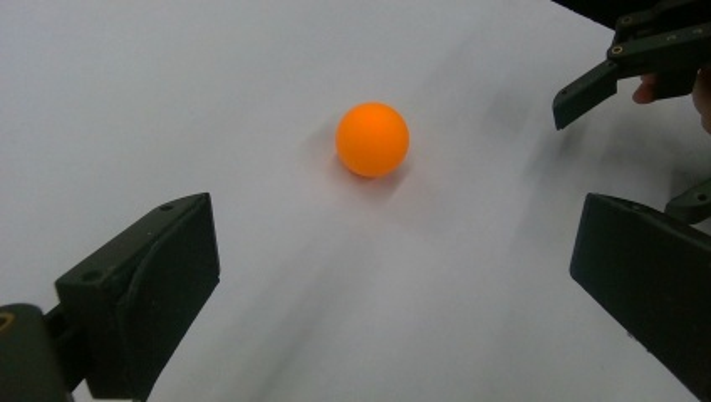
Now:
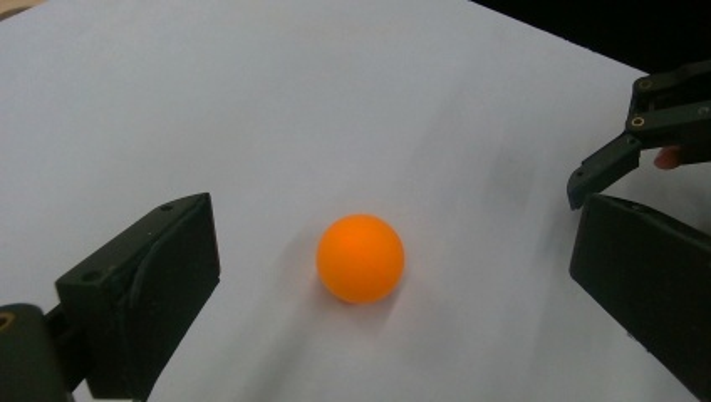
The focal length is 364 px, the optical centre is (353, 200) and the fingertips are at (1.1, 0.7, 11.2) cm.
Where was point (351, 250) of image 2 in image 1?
[366, 126]
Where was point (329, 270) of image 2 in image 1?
[346, 147]
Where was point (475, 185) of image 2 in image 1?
[475, 112]
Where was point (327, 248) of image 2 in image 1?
[346, 128]
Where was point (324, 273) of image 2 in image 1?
[342, 150]
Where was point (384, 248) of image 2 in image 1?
[393, 131]
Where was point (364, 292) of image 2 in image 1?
[375, 164]
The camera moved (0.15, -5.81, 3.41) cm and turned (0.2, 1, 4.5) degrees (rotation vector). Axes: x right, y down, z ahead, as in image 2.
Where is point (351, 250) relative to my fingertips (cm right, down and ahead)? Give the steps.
In image 1: (366, 126)
Lens distortion: small
Without the rotation = (366, 126) rotated by (-0.2, -1, -4.5) degrees = (354, 127)
Shift in y = 127 - 250 = -123 px
Pixels from centre = 127 - 200 = -73 px
Depth = (focal length * move down - pixels from centre * move ahead) / shift = (364 * (-5.81) - (-73) * 3.41) / (-123) = (-2114.84 - (-248.93)) / (-123) = -1865.91 / (-123) = 15.2 cm
Right of the camera = (x - centre x) * depth / focal length = (351 - 353) * 15.2 / 364 = -0.1 cm
Down from the camera = (y - centre y) * depth / focal length = (250 - 200) * 15.2 / 364 = 2.1 cm
From the fingertips = (right, down, depth) - fingertips = (-0.1, 2.1, 15.2) - (1.1, 0.7, 11.2) = (-1.2, 1.4, 4.0) cm
If I closed now, would that point be between the fingertips? no
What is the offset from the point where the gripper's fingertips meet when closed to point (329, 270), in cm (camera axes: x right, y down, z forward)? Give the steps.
In image 1: (346, 147)
Lens distortion: small
Without the rotation = (346, 147) rotated by (-0.2, -1, -4.5) degrees = (336, 149)
Shift in y = 149 - 270 = -121 px
Pixels from centre = 149 - 200 = -51 px
Depth = (focal length * move down - pixels from centre * move ahead) / shift = (364 * (-5.81) - (-51) * 3.41) / (-121) = (-2114.84 - (-173.91)) / (-121) = -1940.93 / (-121) = 16.0 cm
Right of the camera = (x - centre x) * depth / focal length = (329 - 353) * 16.0 / 364 = -1.1 cm
Down from the camera = (y - centre y) * depth / focal length = (270 - 200) * 16.0 / 364 = 3.1 cm
From the fingertips = (right, down, depth) - fingertips = (-1.1, 3.1, 16.0) - (1.1, 0.7, 11.2) = (-2.2, 2.4, 4.8) cm
If I closed now, would that point be between the fingertips? no
